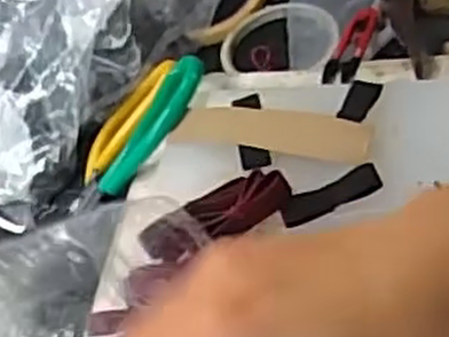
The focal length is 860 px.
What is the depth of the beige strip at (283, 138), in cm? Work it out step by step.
Endpoints: (183, 120), (371, 143)
Real size ≈ 11.2 cm
Size in pixels = √((371 − 183)² + (143 − 120)²) = 189 px
Depth = focal length × real size / size in pixels = 860 × 11.2 / 189 = 51.0 cm
